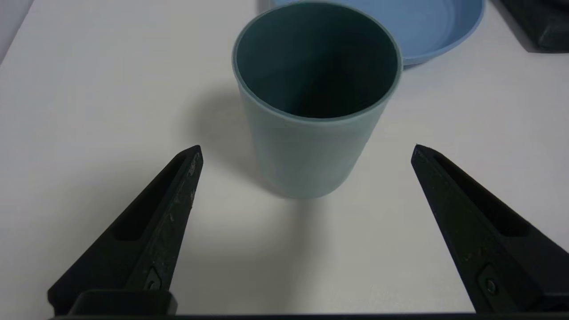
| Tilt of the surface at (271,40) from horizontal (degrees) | 89 |
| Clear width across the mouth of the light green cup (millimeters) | 68 |
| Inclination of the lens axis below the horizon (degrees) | 62 |
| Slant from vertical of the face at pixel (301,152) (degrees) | 4 |
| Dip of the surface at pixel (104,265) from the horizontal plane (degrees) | 31 |
